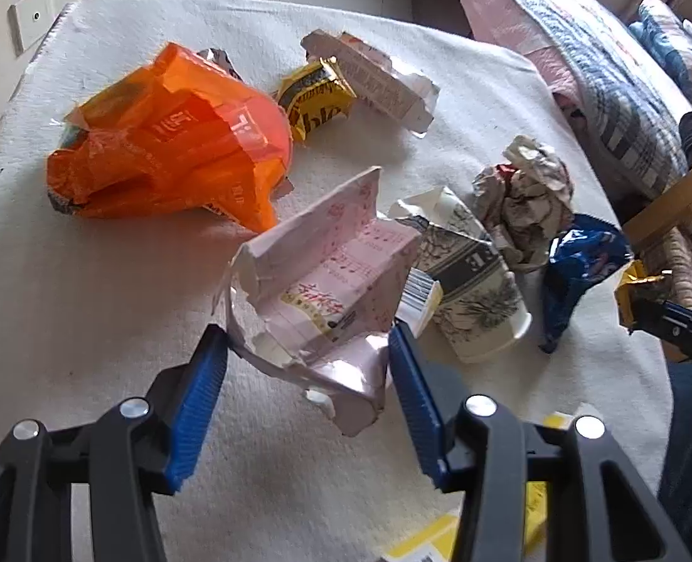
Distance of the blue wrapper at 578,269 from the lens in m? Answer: Approximately 0.207 meters
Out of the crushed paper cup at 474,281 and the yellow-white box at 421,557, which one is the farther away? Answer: The crushed paper cup
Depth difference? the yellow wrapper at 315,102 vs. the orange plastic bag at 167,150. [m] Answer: Approximately 0.069 meters
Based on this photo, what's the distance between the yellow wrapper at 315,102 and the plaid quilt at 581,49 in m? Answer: Approximately 0.492 meters
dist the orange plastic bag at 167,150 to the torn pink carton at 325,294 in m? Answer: Approximately 0.092 meters
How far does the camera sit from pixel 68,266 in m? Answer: Approximately 0.151 meters
